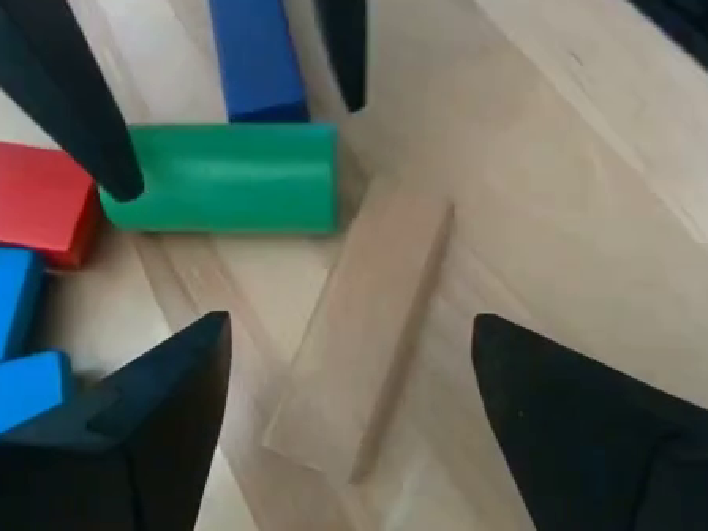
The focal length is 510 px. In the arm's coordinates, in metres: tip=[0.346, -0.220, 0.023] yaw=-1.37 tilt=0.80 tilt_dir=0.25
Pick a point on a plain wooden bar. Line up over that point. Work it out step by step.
Plain wooden bar: at (361, 334)
Where the gripper would land: (350, 369)
Error right in the image ~ 0.003 m
Error up in the image ~ 0.010 m
Image right, in the arm's axes = (cos(yaw), sin(yaw)) = (cos(-1.37), sin(-1.37)) = (0.199, -0.980)
Image up, in the arm's axes = (-sin(yaw), cos(yaw)) = (0.980, 0.199)
Move = error right * image right + error up * image up = 0.003 * (0.199, -0.980) + 0.010 * (0.980, 0.199) = (0.010, -0.001) m
Goal = tip + move = (0.346, -0.220) + (0.010, -0.001) = (0.356, -0.221) m
Length of the move = sqrt(0.010**2 + (-0.001)**2) = 0.010 m
Lined up to begin with (within 0.02 m)? 0.010 < 0.02, so yes
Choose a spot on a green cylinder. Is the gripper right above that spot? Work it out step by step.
Green cylinder: at (218, 179)
Where the gripper would land: (350, 369)
Error right in the image ~ -0.033 m
Error up in the image ~ 0.043 m
Image right, in the arm's axes = (cos(yaw), sin(yaw)) = (cos(-1.37), sin(-1.37)) = (0.199, -0.980)
Image up, in the arm's axes = (-sin(yaw), cos(yaw)) = (0.980, 0.199)
Move = error right * image right + error up * image up = -0.033 * (0.199, -0.980) + 0.043 * (0.980, 0.199) = (0.036, 0.041) m
Goal = tip + move = (0.346, -0.220) + (0.036, 0.041) = (0.382, -0.179) m
Length of the move = sqrt(0.036**2 + 0.041**2) = 0.055 m
Lined up (within 0.02 m)? 0.055 >= 0.02, so no
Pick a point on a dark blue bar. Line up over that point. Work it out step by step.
Dark blue bar: at (252, 43)
Where the gripper would land: (350, 369)
Error right in the image ~ -0.028 m
Error up in the image ~ 0.098 m
Image right, in the arm's axes = (cos(yaw), sin(yaw)) = (cos(-1.37), sin(-1.37)) = (0.199, -0.980)
Image up, in the arm's axes = (-sin(yaw), cos(yaw)) = (0.980, 0.199)
Move = error right * image right + error up * image up = -0.028 * (0.199, -0.980) + 0.098 * (0.980, 0.199) = (0.090, 0.047) m
Goal = tip + move = (0.346, -0.220) + (0.090, 0.047) = (0.436, -0.173) m
Length of the move = sqrt(0.090**2 + 0.047**2) = 0.102 m
Lined up to begin with (within 0.02 m)? 0.102 >= 0.02, so no
